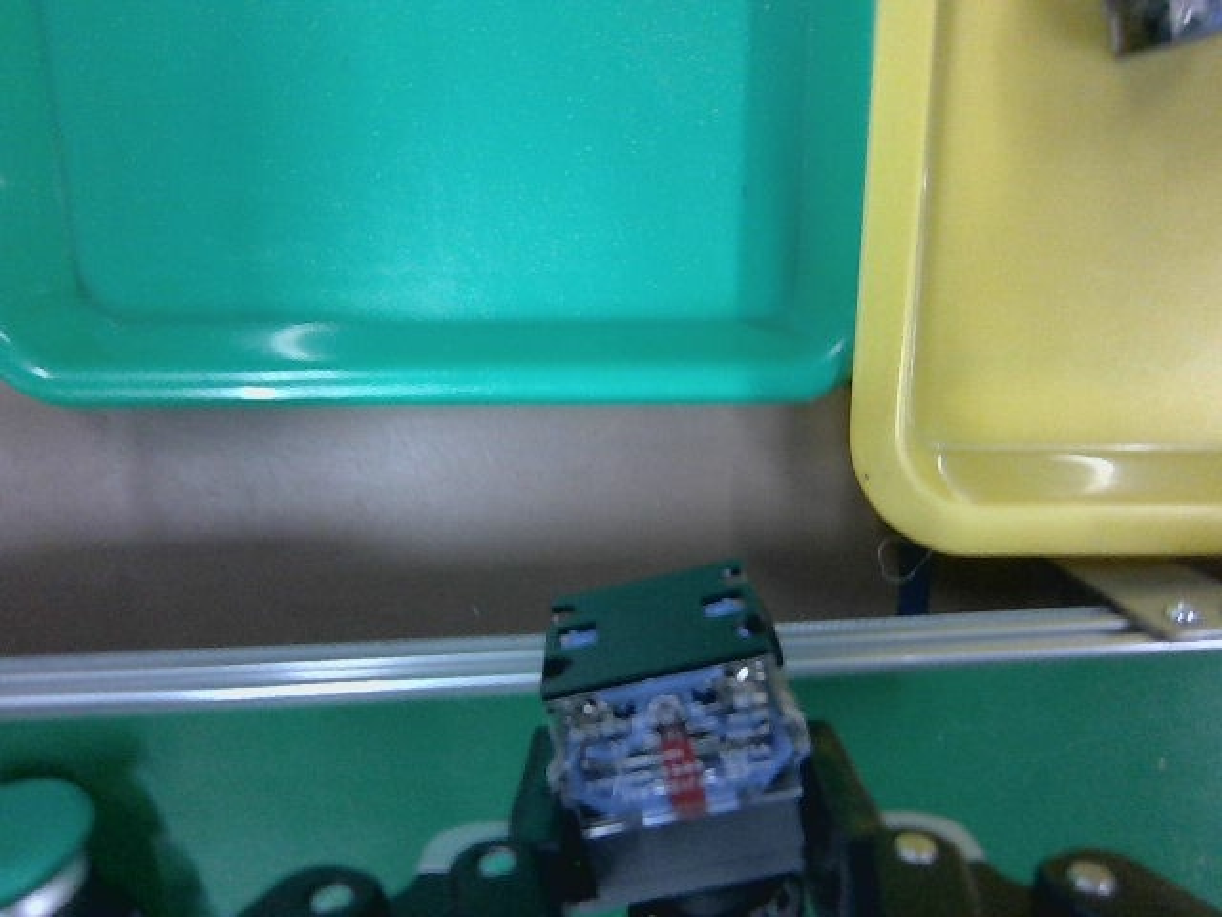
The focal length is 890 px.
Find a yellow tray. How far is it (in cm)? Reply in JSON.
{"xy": [1037, 377], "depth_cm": 26.7}
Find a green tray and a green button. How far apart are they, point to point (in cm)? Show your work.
Green tray: pixel (270, 199), depth ≈ 25.3 cm
Green button: pixel (44, 812), depth ≈ 21.5 cm
Difference across the image ≈ 16.5 cm
Depth difference = 25.3 − 21.5 = 3.8 cm
Straight-line distance = √(difference across the image² + depth difference²) = √(16.5² + 3.8²) = 16.9 cm
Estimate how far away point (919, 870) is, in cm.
10.5
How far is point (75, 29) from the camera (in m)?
0.241
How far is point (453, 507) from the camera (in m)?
0.277
